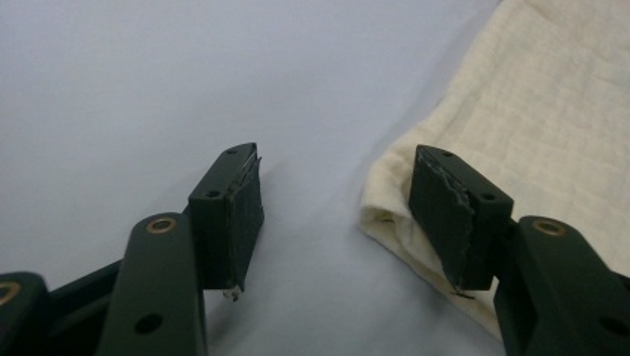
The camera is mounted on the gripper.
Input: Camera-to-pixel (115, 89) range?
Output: approximately 13.5 centimetres
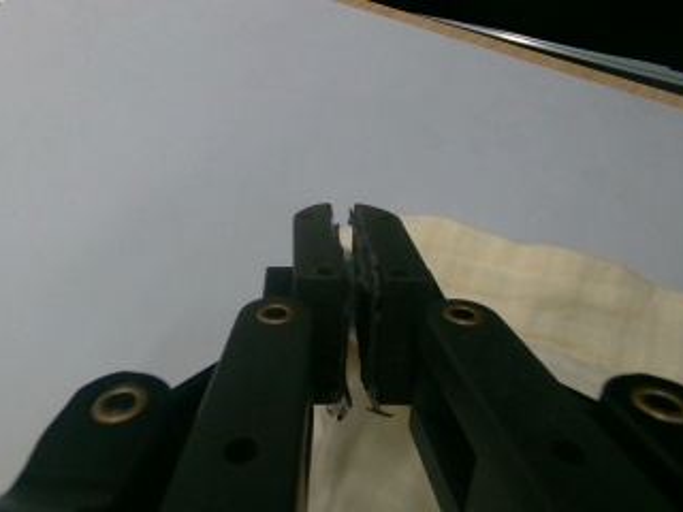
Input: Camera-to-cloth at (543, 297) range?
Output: approximately 14.3 centimetres
